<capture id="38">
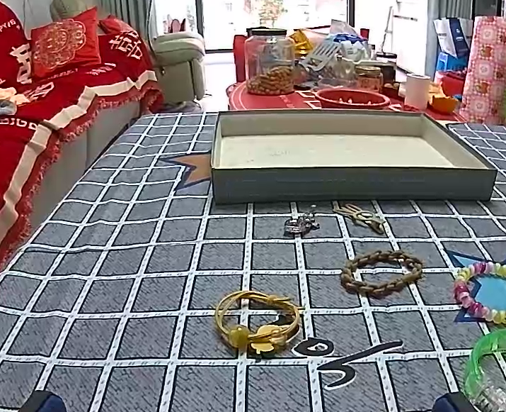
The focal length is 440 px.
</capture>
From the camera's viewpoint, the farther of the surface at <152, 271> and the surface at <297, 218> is the surface at <297, 218>.
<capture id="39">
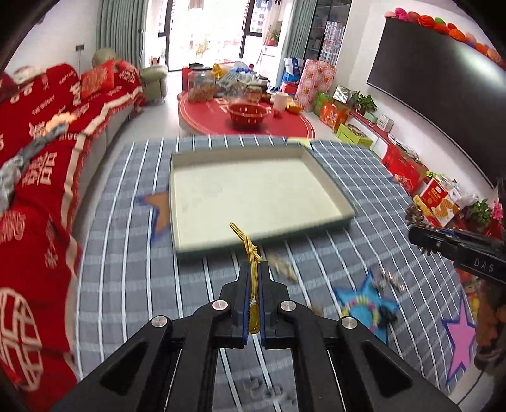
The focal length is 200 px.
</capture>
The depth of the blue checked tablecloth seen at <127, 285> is 0.204 m.
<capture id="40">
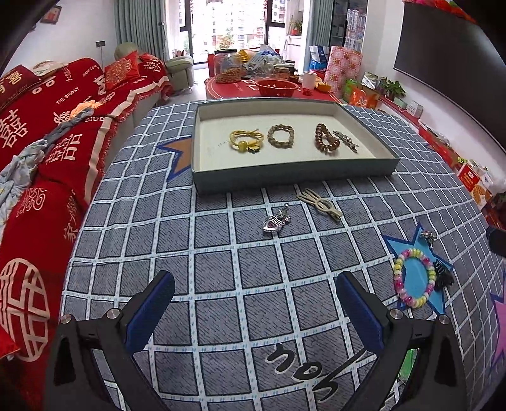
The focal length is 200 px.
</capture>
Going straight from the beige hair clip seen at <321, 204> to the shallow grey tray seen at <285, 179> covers 0.050 m.
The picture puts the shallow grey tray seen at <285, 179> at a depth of 0.218 m.
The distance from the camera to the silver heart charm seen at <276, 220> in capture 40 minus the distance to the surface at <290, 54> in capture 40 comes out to -2.863 m.
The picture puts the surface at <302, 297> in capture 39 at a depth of 0.234 m.
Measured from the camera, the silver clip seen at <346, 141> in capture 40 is 0.291 m away.
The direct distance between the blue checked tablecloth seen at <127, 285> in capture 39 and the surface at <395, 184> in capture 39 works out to 0.669 m.
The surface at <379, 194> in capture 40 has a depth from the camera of 0.225 m.
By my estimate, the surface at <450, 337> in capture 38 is 0.245 m from the camera.
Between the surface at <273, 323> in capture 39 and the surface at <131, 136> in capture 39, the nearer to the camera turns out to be the surface at <273, 323> in capture 39.
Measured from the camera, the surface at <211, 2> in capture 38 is 4.535 m away.
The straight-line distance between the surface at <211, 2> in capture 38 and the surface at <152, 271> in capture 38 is 4.842 m.
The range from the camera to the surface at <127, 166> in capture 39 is 0.347 m.
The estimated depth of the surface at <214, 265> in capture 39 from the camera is 0.247 m.
